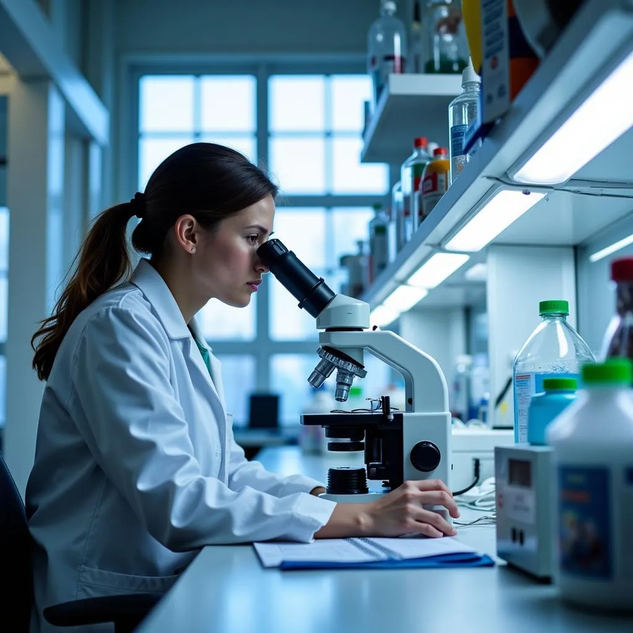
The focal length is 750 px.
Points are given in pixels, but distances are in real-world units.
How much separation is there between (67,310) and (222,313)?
427 cm

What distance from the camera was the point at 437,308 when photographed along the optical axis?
3.35m

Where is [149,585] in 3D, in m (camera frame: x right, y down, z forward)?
(-0.26, 0.41, 1.15)

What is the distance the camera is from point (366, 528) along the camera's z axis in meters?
1.09

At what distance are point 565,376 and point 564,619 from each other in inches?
23.2

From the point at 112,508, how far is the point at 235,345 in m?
4.43

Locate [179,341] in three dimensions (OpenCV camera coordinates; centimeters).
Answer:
(-24, 4, 132)

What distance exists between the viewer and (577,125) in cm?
88

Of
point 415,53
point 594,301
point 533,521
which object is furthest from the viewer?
point 415,53

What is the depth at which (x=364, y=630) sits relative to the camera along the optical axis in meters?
0.66

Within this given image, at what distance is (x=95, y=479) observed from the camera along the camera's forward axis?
1206 mm

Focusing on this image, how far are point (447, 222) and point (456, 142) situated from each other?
170 mm

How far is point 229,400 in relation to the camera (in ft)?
18.7

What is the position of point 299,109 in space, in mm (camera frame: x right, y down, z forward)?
(-133, -1617, 5855)

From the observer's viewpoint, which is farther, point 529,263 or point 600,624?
point 529,263

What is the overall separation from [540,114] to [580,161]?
0.74 ft

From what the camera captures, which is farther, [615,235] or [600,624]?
[615,235]

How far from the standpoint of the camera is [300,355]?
567 cm

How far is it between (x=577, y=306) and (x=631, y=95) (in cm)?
117

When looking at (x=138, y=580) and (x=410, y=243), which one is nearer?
(x=138, y=580)

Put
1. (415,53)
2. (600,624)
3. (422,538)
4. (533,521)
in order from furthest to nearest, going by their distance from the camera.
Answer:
(415,53)
(422,538)
(533,521)
(600,624)

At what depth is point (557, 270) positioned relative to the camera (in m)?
1.91

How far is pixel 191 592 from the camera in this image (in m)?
0.80
